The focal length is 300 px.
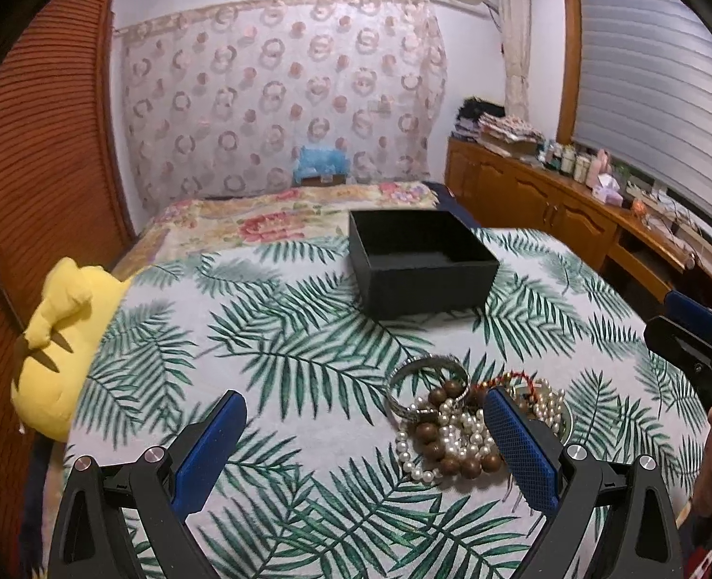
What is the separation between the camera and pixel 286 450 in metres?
0.171

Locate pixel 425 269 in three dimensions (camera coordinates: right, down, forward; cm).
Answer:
(5.8, -1.8, 24.5)

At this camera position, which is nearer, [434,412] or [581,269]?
[434,412]

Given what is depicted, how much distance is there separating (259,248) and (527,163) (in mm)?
1644

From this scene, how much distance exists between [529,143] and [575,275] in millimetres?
1579

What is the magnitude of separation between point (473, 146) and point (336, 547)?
2189 millimetres

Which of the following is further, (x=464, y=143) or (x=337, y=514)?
(x=464, y=143)

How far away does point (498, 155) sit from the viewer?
1.557m

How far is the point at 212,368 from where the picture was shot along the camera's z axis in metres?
0.222

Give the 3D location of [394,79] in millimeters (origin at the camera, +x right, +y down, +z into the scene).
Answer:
(255, -1491, 1690)

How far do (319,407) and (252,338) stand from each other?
3.72 inches

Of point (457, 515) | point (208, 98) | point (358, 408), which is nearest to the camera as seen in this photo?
point (457, 515)

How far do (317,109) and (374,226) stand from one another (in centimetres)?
185.7

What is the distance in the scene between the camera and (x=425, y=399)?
0.199 meters

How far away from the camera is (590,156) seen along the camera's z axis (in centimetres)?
124.4

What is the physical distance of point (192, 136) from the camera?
160.7cm

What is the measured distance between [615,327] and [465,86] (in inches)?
89.58

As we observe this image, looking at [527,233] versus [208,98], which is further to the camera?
[208,98]

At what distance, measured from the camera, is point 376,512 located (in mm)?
140

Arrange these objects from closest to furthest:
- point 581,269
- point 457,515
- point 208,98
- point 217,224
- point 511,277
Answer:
1. point 457,515
2. point 511,277
3. point 581,269
4. point 217,224
5. point 208,98

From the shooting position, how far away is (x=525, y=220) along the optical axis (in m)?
1.434

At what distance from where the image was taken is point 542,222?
1308 millimetres

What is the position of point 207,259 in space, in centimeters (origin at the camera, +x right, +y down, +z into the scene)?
(-19.9, -4.3, 35.8)
